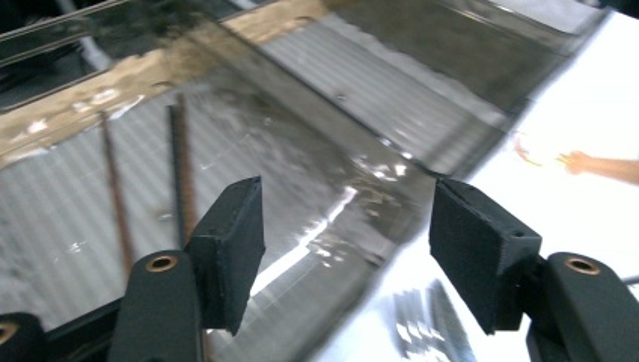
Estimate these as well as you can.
the spot at pixel (229, 101) or the spot at pixel (480, 151) in front - the spot at pixel (229, 101)
the spot at pixel (332, 148) distance to camera - 17 centimetres
the spot at pixel (403, 196) or the spot at pixel (549, 227) nearer camera - the spot at pixel (403, 196)
depth reading for the spot at pixel (431, 311) - 19 centimetres
the spot at pixel (614, 147) z-depth - 28 centimetres
the spot at pixel (403, 196) to the spot at pixel (332, 148) straight line - 4 centimetres
